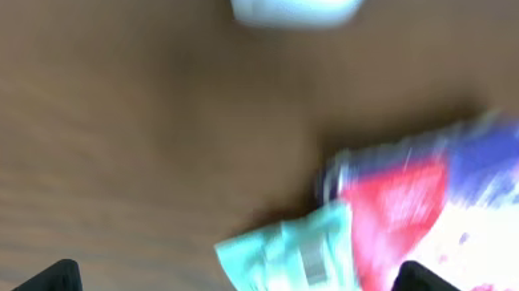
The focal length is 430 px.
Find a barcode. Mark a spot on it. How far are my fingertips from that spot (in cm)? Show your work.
Where the fingertips would meet: pixel (230, 285), depth ~ 9.5 cm
Barcode: pixel (313, 249), depth ~ 23.1 cm
Ahead = object depth - fingertip depth = 23.1 - 9.5 = 13.6 cm
Right of the fingertips ~ 4.3 cm
Down from the fingertips ~ 2.9 cm
Total distance = sqrt(ahead**2 + right**2 + down**2) = sqrt(13.6**2 + 4.3**2 + 2.9**2) = 14.6 cm
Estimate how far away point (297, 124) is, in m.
0.291
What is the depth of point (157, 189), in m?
0.268
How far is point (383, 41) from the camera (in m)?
0.313
